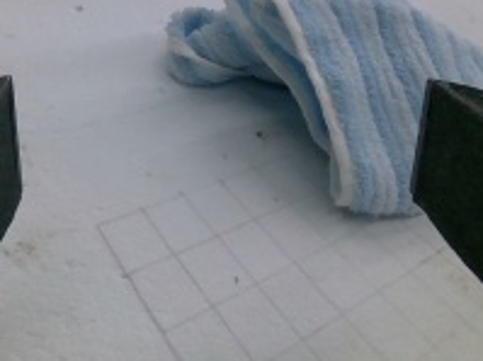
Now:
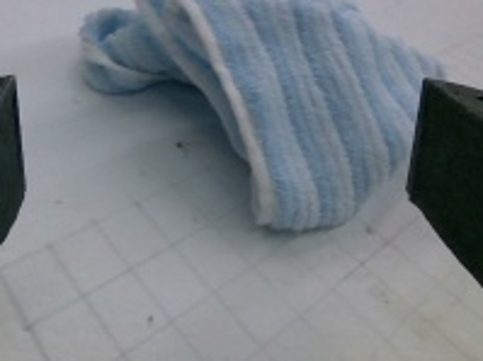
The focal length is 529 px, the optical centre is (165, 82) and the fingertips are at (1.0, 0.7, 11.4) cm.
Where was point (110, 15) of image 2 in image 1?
[195, 13]
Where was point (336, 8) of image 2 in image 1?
[416, 9]
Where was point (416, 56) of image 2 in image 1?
out of view
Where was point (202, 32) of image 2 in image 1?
[289, 22]
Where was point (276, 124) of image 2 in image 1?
[358, 110]
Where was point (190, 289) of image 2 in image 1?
[273, 258]
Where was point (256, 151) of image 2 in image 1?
[338, 134]
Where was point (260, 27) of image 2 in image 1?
[344, 22]
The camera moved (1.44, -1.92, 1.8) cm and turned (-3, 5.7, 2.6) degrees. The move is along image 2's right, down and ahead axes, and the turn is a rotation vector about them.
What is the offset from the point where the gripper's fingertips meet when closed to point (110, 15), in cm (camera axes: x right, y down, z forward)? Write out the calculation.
In image 1: (195, 13)
Lens distortion: small
Corrected for the turn = (195, 13) rotated by (3, -5.7, -2.6) degrees = (139, -15)
Parallax in y = -15 - 15 = -30 px
Pixels from centre = -15 - 82 = -97 px
Depth = (focal length · move down - pixels from centre · move ahead) / parallax = (529 · (-1.92) - (-97) · 1.8) / (-30) = (-1015.68 - (-174.6)) / (-30) = -841.08 / (-30) = 28.0 cm
Right of the camera = (x - centre x) · depth / focal length = (110 - 165) · 28.0 / 529 = -2.9 cm
Down from the camera = (y - centre y) · depth / focal length = (15 - 82) · 28.0 / 529 = -3.5 cm
From the fingertips = (right, down, depth) - fingertips = (-2.9, -3.5, 28.0) - (1.0, 0.7, 11.4) = (-3.9, -4.2, 16.6) cm
Would closing now pinch that exact spot? no
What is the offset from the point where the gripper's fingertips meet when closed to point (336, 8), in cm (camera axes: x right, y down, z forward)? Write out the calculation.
In image 1: (416, 9)
Lens distortion: small
Corrected for the turn = (416, 9) rotated by (3, -5.7, -2.6) degrees = (352, -26)
Parallax in y = -26 - 8 = -34 px
Pixels from centre = -26 - 82 = -108 px
Depth = (focal length · move down - pixels from centre · move ahead) / parallax = (529 · (-1.92) - (-108) · 1.8) / (-34) = (-1015.68 - (-194.4)) / (-34) = -821.28 / (-34) = 24.2 cm
Right of the camera = (x - centre x) · depth / focal length = (336 - 165) · 24.2 / 529 = 7.8 cm
Down from the camera = (y - centre y) · depth / focal length = (8 - 82) · 24.2 / 529 = -3.4 cm
From the fingertips = (right, down, depth) - fingertips = (7.8, -3.4, 24.2) - (1.0, 0.7, 11.4) = (6.8, -4.1, 12.8) cm
Would closing now pinch that exact spot? no
